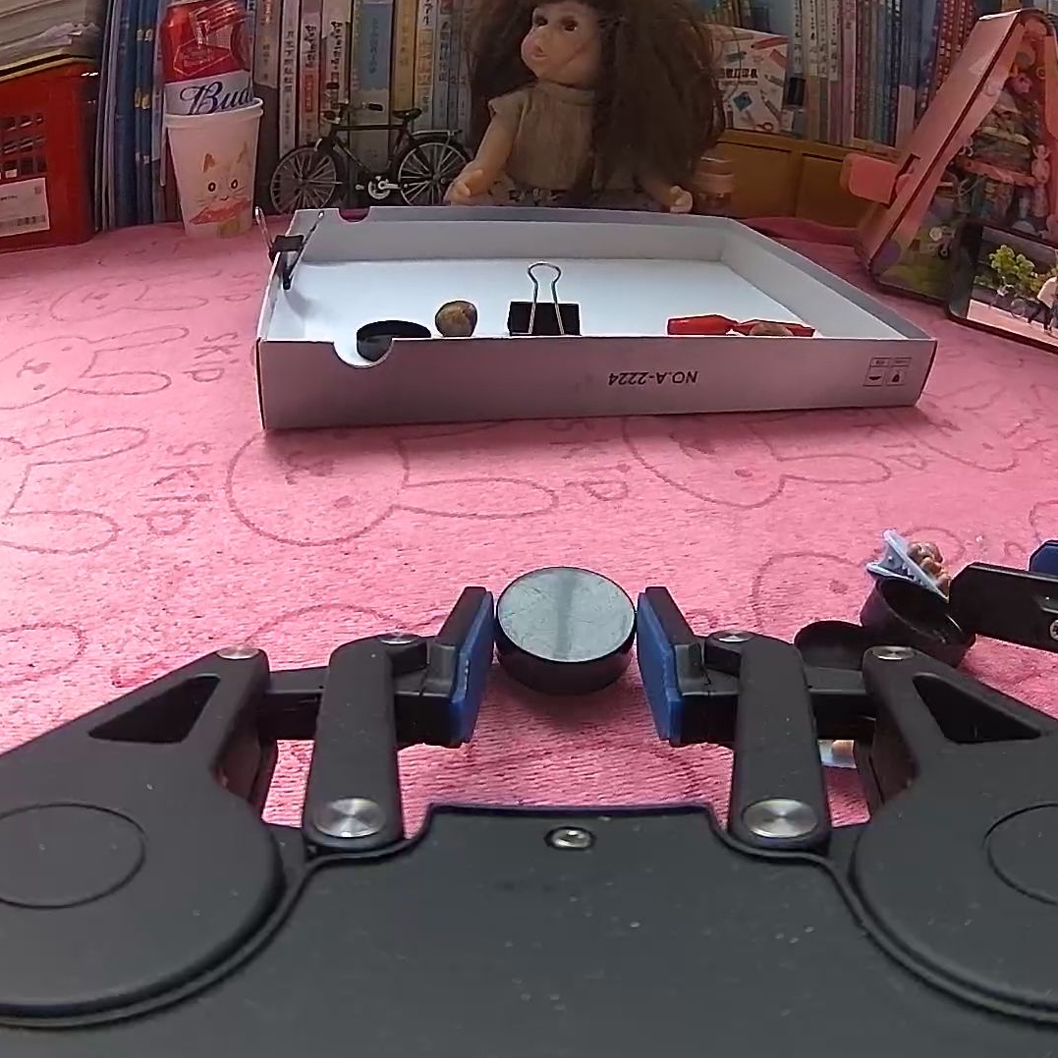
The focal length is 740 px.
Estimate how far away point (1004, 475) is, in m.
0.28
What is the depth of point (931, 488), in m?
0.27
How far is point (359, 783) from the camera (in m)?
0.07
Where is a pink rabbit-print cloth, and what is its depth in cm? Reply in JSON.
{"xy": [42, 498], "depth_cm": 20.0}
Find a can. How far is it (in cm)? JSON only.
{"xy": [206, 60], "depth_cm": 41.7}
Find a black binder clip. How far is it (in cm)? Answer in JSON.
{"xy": [533, 316], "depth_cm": 34.2}
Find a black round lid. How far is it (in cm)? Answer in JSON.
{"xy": [566, 627], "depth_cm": 15.8}
